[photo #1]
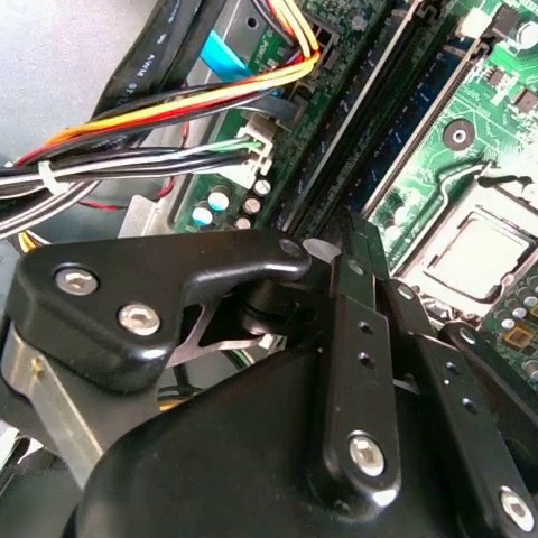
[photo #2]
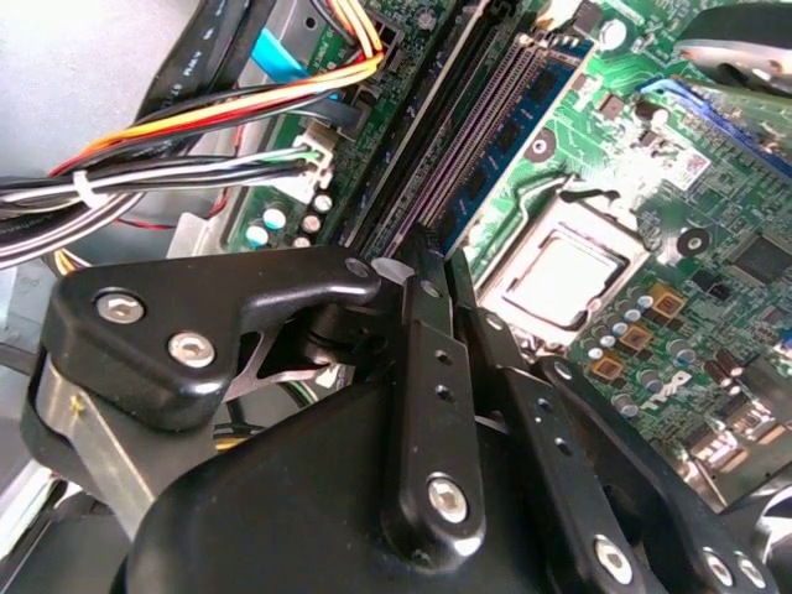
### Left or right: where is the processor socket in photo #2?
Right

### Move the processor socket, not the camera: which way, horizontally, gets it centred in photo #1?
Left

